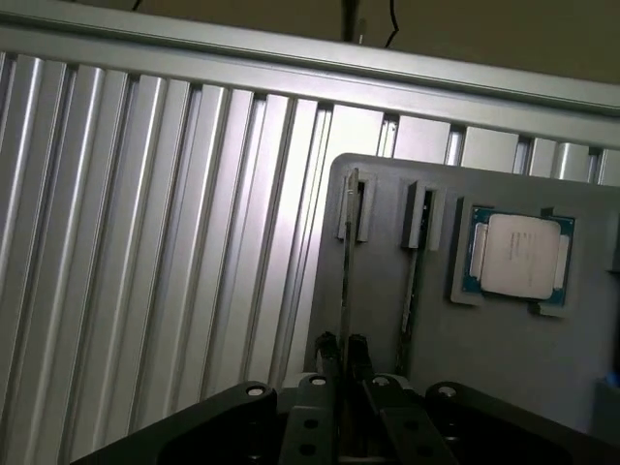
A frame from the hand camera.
the square processor @ (x=518, y=254) width across - 5.3 cm
3D distance between the square processor @ (x=518, y=254) and the grey holder plate @ (x=464, y=358) - 6.5 cm
camera range to the grey holder plate @ (x=464, y=358) - 21.4 cm
